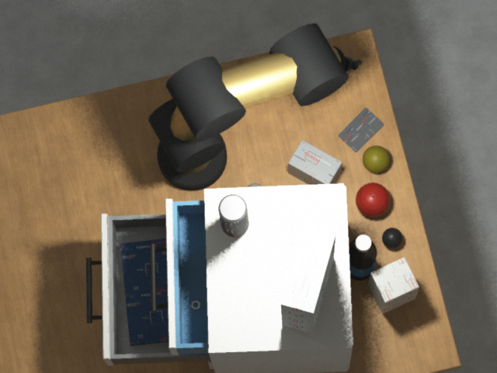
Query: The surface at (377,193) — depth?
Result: I'd say 3.67 metres.
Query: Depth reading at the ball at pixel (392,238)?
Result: It's 3.67 metres away.
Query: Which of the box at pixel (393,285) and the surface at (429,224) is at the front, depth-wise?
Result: That's the box at pixel (393,285).
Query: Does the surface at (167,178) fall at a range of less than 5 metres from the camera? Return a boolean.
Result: True
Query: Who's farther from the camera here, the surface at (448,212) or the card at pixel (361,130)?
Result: Farther: the surface at (448,212)
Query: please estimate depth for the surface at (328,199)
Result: Maybe 3.41 metres.
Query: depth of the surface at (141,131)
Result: Depth: 3.78 metres.
